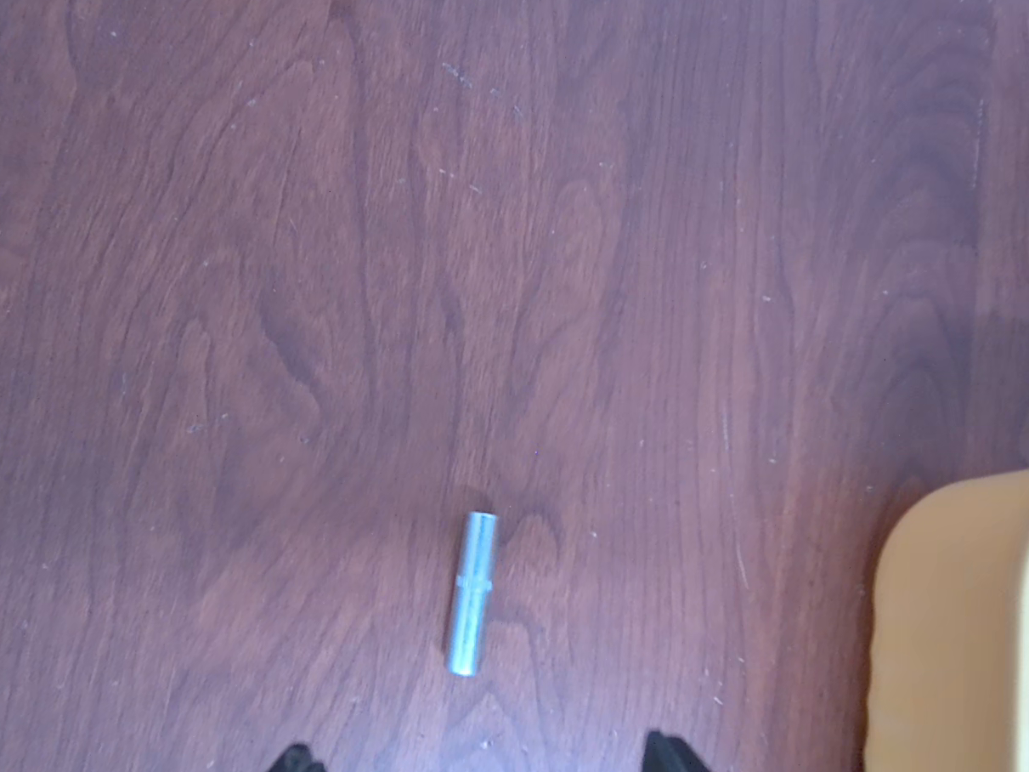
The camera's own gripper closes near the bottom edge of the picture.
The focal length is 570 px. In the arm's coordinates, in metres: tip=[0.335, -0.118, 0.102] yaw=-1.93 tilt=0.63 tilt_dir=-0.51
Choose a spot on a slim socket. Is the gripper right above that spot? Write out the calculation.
Slim socket: pixel (474, 595)
Where the gripper would land: (464, 639)
Offset right in the image ~ 0.003 m
Offset up in the image ~ 0.012 m
Image right, in the arm's axes = (cos(yaw), sin(yaw)) = (cos(-1.93), sin(-1.93)) = (-0.352, -0.936)
Image up, in the arm's axes = (-sin(yaw), cos(yaw)) = (0.936, -0.352)
Move = offset right * image right + offset up * image up = 0.003 * (-0.352, -0.936) + 0.012 * (0.936, -0.352) = (0.010, -0.007) m
Target = tip + move = (0.335, -0.118) + (0.010, -0.007) = (0.345, -0.125) m
Distance to move = sqrt(0.010**2 + (-0.007)**2) = 0.012 m
Lined up (within 0.02 m)? 0.012 < 0.02, so yes
